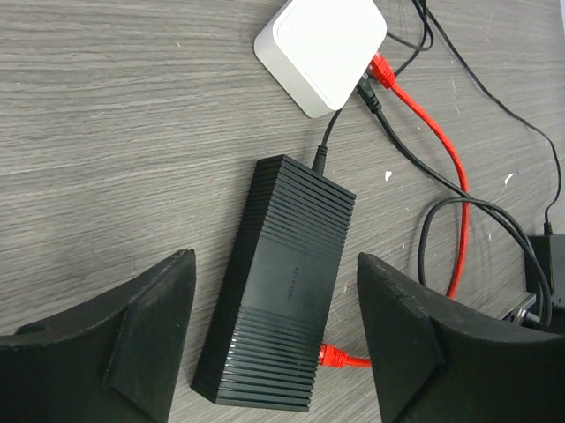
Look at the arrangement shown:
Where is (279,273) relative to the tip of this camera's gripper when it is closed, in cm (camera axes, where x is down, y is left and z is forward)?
(1.6, -0.1, 6.6)

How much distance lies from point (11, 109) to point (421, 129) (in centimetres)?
31.4

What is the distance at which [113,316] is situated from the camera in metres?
0.081

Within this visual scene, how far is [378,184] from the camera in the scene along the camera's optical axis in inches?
12.29

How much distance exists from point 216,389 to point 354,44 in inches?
9.33

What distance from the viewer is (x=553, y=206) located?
548 mm

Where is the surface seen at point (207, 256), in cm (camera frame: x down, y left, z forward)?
(2.6, 4.3, 21.8)

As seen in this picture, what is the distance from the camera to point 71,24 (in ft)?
0.598

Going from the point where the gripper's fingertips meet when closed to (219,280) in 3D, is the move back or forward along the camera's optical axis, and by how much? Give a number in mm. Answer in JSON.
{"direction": "forward", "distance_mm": 72}

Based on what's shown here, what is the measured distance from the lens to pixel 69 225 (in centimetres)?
17.7

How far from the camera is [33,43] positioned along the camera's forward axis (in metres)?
0.172

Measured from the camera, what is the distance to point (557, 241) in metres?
0.463

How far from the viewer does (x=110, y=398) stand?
2.93 inches

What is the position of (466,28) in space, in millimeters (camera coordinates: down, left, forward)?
(-202, -203, 418)

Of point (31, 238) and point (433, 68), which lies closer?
point (31, 238)

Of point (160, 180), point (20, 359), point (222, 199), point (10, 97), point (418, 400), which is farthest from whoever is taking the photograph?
point (222, 199)

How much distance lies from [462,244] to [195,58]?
0.300m

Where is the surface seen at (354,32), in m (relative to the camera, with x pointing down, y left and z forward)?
(-0.127, -0.051, 0.269)

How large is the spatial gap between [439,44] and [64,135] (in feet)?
1.167

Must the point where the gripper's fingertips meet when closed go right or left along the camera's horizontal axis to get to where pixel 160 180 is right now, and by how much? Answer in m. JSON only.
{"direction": "left", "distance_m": 0.063}

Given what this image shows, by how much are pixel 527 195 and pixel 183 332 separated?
0.511 meters

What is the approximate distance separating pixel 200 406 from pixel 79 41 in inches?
7.90

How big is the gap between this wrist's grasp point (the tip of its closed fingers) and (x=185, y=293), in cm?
3.6

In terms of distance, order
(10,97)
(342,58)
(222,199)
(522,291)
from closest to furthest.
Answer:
(10,97), (222,199), (342,58), (522,291)

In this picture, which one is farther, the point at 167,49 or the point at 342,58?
the point at 342,58

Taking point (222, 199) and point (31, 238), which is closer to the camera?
point (31, 238)

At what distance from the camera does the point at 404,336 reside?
91 mm
